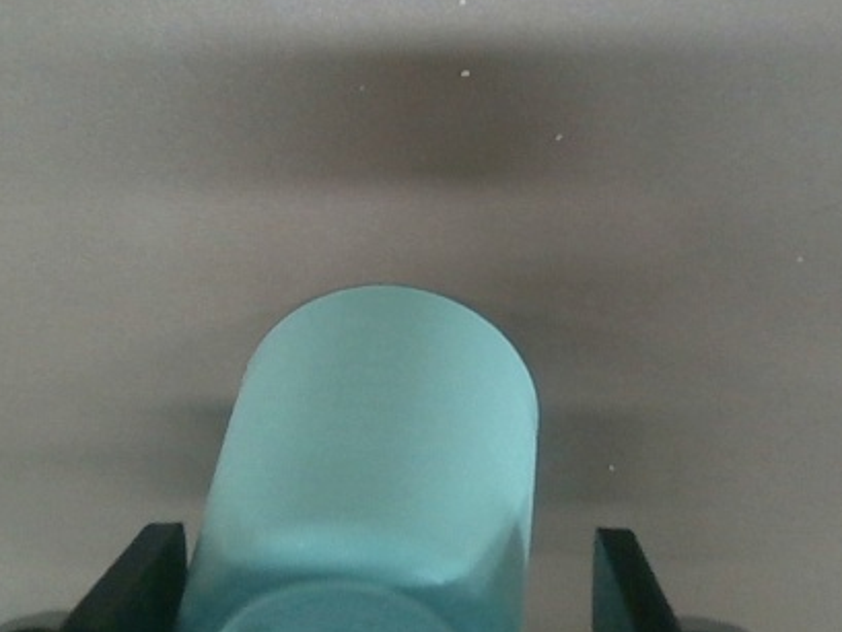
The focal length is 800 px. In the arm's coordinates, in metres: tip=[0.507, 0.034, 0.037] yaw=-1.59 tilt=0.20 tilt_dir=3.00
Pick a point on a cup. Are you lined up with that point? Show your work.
Cup: pixel (386, 472)
Spot straight below the gripper: (397, 556)
Offset right in the picture ~ 0.000 m
Offset up in the picture ~ 0.033 m
Picture right, in the arm's axes = (cos(yaw), sin(yaw)) = (cos(-1.59), sin(-1.59)) = (-0.019, -1.000)
Picture up, in the arm's axes = (-sin(yaw), cos(yaw)) = (1.000, -0.019)
Move = offset right * picture right + offset up * picture up = 0.000 * (-0.019, -1.000) + 0.033 * (1.000, -0.019) = (0.033, -0.001) m
New position = tip + move = (0.507, 0.034) + (0.033, -0.001) = (0.540, 0.033) m
Distance to move = sqrt(0.033**2 + (-0.001)**2) = 0.033 m
Lined up (within 0.02 m)? 0.033 >= 0.02, so no
